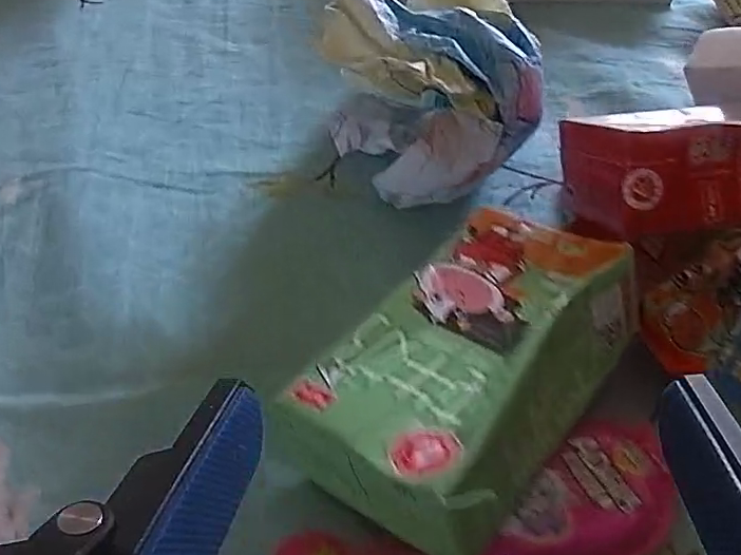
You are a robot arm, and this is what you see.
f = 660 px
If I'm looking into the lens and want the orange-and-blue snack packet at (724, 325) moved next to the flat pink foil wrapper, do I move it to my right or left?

right

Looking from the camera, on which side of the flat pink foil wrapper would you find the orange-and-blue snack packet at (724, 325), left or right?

right

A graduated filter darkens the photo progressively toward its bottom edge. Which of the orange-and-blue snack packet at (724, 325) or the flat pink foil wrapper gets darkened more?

the flat pink foil wrapper

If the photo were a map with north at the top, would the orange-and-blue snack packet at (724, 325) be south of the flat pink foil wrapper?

no

